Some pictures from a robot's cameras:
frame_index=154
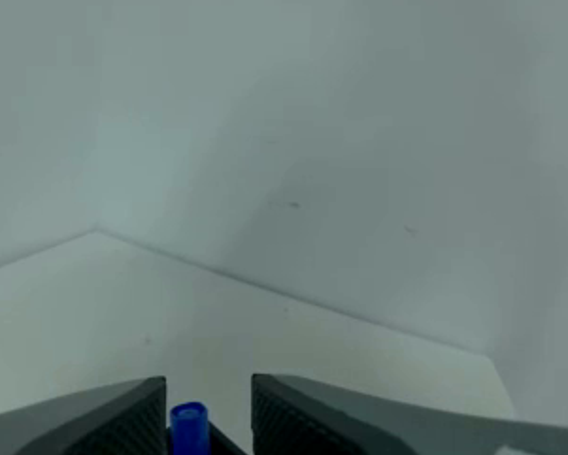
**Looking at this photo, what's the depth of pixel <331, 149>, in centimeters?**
41.8 cm

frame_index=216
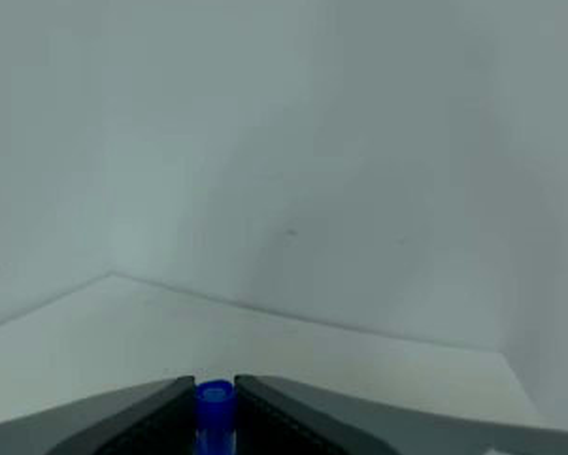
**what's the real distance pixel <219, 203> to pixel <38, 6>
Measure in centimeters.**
50.9 cm

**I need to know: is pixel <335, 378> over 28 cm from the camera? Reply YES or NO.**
YES

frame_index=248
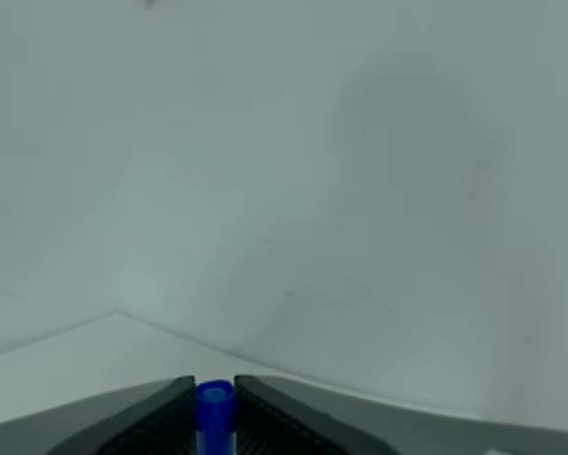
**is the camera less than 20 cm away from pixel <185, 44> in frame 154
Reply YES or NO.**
NO

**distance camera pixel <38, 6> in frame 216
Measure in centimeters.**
32.1 cm

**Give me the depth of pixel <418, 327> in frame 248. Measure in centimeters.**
47.5 cm

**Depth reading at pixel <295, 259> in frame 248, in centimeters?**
52.2 cm

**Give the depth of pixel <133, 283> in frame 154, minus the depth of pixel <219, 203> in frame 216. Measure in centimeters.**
-10.2 cm

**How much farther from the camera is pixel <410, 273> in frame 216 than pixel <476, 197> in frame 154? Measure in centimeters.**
6.4 cm

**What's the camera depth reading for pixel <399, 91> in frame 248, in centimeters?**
47.4 cm

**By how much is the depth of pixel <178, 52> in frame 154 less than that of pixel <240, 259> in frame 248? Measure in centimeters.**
12.6 cm

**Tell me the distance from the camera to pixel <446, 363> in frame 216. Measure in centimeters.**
41.2 cm

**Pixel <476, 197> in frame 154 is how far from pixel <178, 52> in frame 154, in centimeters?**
51.4 cm

